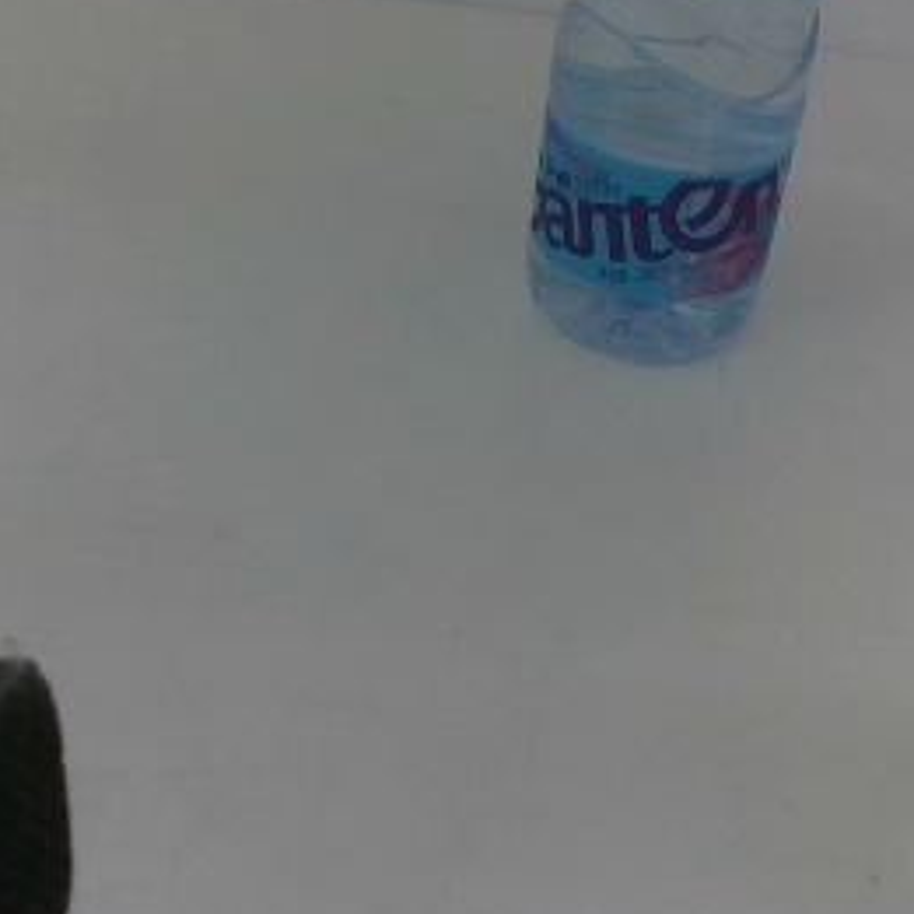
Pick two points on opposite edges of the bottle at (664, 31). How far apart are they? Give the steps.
Real size ≈ 6.3 cm
Edges: (566, 10), (809, 62)
Size in pixels = √((809 − 566)² + (62 − 10)²) = 249 px
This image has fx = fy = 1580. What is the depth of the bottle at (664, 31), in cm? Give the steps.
Depth = focal length × real size / size in pixels = 1580 × 6.3 / 249 = 40.0 cm
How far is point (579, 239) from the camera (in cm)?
41.2
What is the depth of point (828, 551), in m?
0.372
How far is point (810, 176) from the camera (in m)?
0.537
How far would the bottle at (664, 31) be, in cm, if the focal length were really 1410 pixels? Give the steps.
Depth = focal length × real size / size in pixels = 1410 × 6.3 / 249 = 35.7 cm
